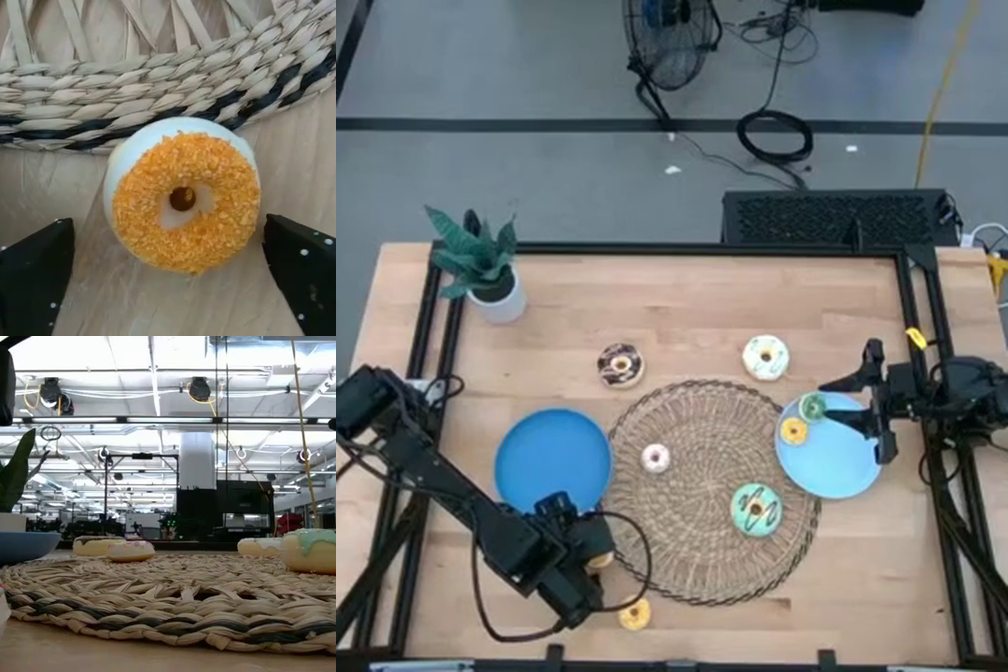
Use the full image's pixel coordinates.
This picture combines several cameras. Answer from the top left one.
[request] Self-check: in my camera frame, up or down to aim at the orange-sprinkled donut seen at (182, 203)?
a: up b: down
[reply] a
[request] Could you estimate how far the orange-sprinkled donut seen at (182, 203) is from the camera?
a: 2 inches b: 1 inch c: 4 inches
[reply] c
